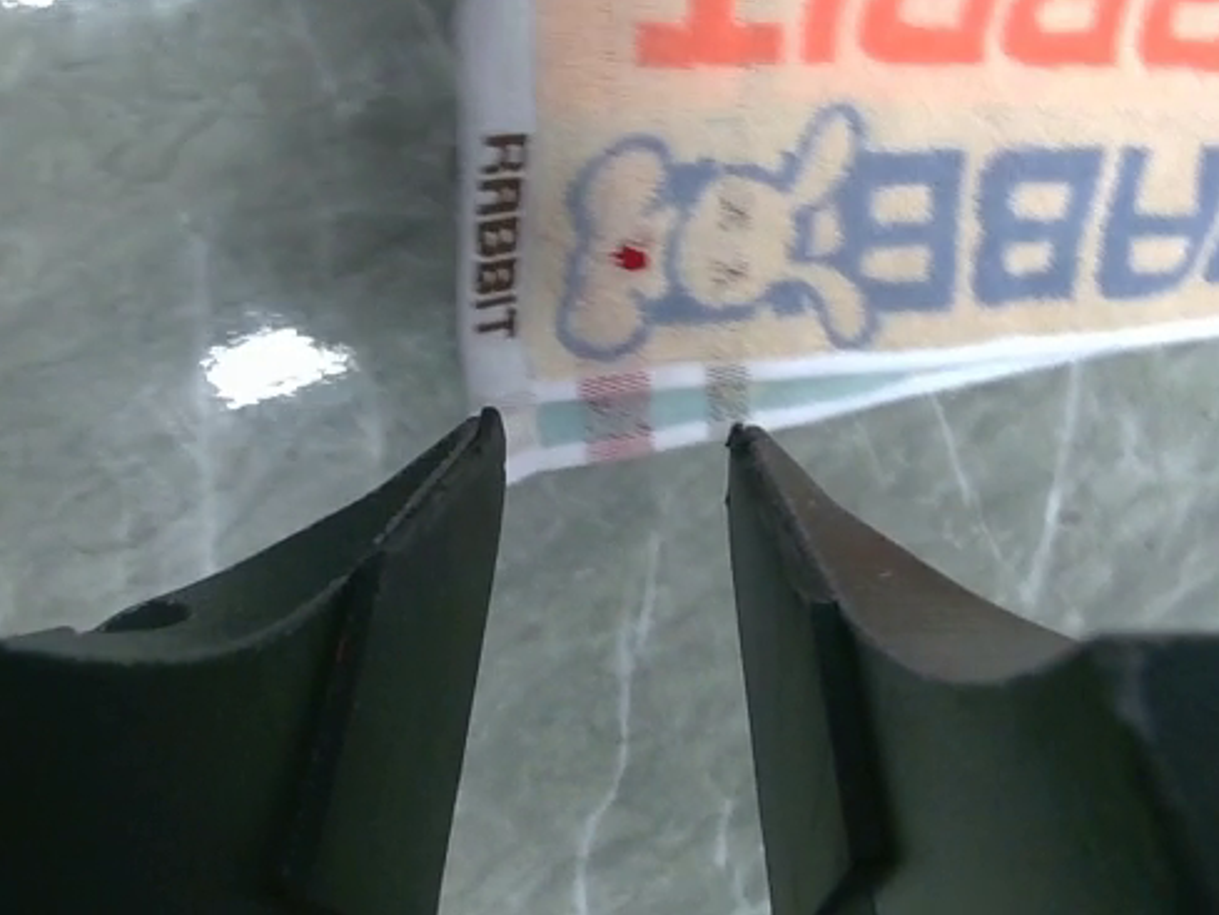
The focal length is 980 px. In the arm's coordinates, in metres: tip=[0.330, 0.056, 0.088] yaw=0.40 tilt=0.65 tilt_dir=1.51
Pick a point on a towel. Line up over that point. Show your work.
Towel: at (836, 135)
Going straight down, the gripper lands at: (529, 322)
Offset right in the image ≈ 0.072 m
Offset up in the image ≈ 0.037 m
Image right, in the arm's axes = (cos(yaw), sin(yaw)) = (cos(0.40), sin(0.40)) = (0.921, 0.389)
Image up, in the arm's axes = (-sin(yaw), cos(yaw)) = (-0.389, 0.921)
Move = offset right × image right + offset up × image up = 0.072 × (0.921, 0.389) + 0.037 × (-0.389, 0.921) = (0.052, 0.062) m
Target = tip + move = (0.330, 0.056) + (0.052, 0.062) = (0.382, 0.118) m
Distance to move = √(0.052² + 0.062²) = 0.081 m
Lined up already (within 0.02 m)? 0.081 ≥ 0.02, so no
